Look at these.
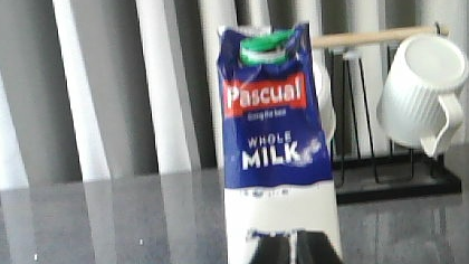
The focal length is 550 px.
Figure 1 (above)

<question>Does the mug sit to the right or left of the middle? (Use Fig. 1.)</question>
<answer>Right</answer>
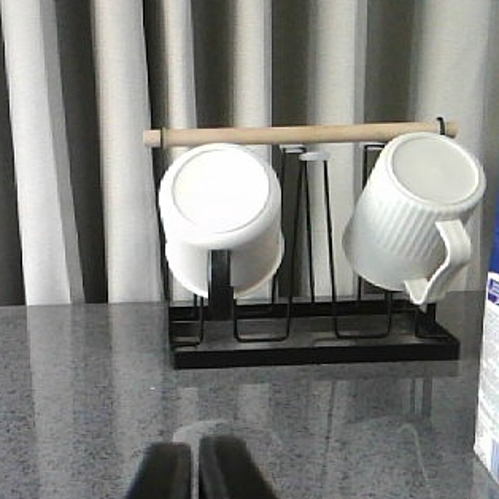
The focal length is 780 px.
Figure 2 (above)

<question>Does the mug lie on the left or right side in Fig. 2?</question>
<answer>Right</answer>
